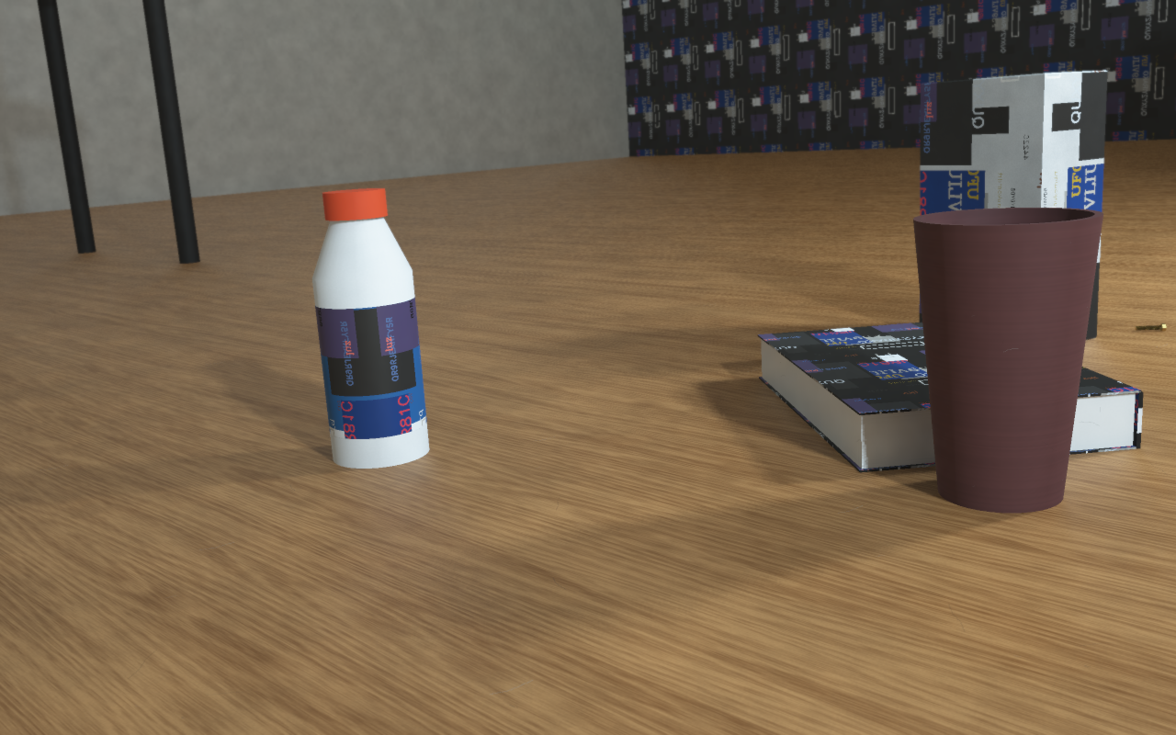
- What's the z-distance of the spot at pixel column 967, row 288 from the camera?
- 16.0 in.
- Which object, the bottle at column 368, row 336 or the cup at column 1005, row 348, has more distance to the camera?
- The bottle.
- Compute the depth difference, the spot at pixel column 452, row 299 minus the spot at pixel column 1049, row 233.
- 26.3 in.
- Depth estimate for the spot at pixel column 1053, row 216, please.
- 17.4 in.
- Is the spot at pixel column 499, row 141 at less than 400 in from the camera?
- Yes.
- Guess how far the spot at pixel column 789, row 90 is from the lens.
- 174.7 in.
